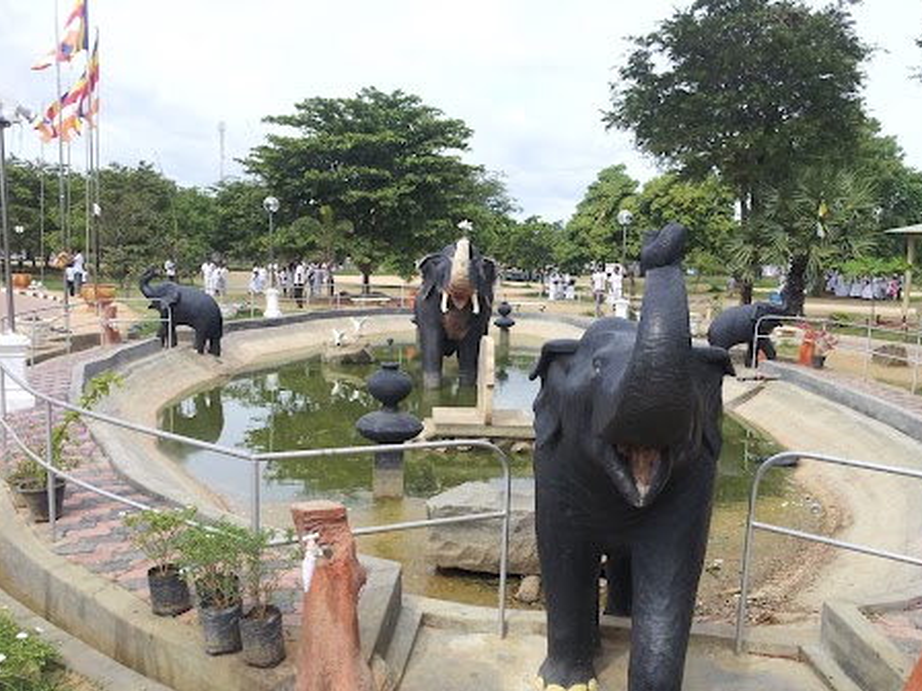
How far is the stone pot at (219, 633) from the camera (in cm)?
388.5
